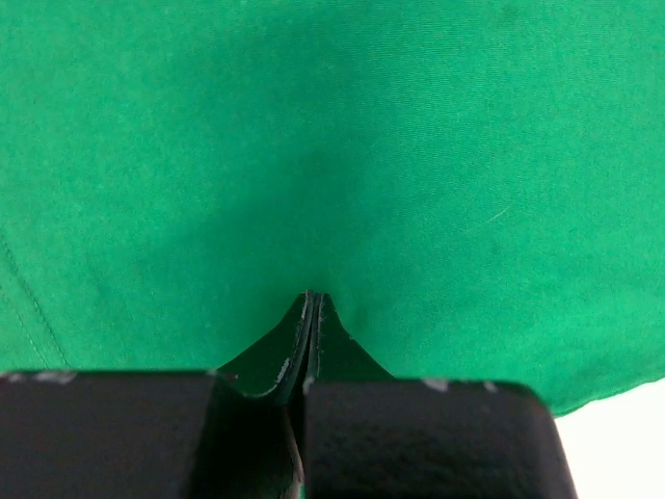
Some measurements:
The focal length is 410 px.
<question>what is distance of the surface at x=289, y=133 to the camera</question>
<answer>5.2 inches</answer>
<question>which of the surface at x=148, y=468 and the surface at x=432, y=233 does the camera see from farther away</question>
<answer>the surface at x=432, y=233</answer>
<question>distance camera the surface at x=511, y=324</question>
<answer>6.6 inches</answer>
